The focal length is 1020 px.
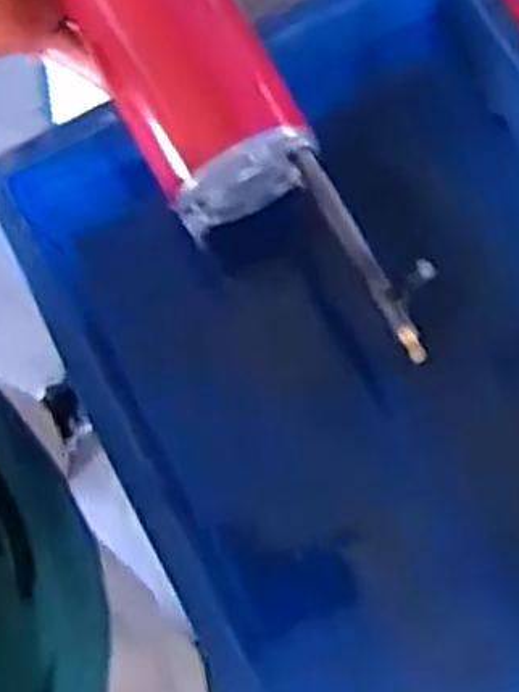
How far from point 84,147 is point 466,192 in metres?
0.259

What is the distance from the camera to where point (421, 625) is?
705mm

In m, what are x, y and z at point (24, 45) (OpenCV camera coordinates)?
(-0.126, -0.161, 0.545)

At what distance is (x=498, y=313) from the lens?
710 mm

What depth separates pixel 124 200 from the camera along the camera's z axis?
2.074 ft

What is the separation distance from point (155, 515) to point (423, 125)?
11.80 inches

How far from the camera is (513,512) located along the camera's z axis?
71.6 centimetres

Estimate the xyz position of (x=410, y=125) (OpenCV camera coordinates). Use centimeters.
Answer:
(9.6, -14.1, 63.9)

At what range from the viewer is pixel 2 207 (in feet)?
1.758

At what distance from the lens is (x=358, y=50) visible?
591mm

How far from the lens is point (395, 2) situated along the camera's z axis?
55.6 centimetres

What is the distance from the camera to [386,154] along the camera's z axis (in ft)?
2.149

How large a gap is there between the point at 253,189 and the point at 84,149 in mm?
117

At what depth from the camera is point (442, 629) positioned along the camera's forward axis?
0.700m

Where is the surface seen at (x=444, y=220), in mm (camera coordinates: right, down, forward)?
(125, -85, 682)
